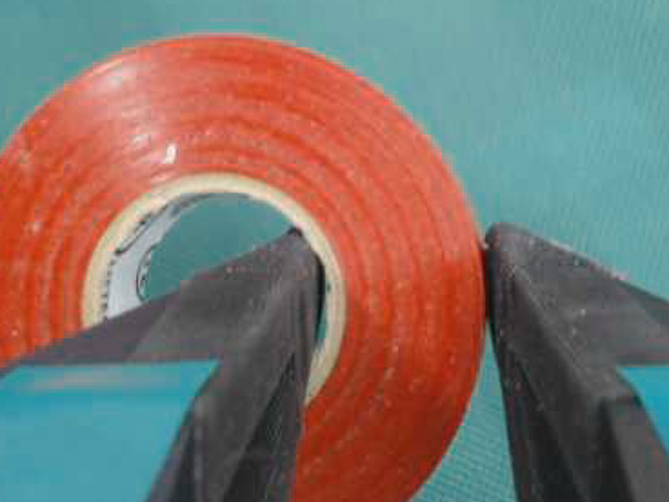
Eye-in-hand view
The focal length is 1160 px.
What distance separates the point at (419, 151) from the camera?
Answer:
5.7 in.
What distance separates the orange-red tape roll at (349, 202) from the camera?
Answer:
5.7 in.
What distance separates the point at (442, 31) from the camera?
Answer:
8.6 in.
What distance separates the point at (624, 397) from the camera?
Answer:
3.8 in.
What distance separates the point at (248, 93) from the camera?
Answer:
5.7 in.
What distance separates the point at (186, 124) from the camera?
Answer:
5.7 in.
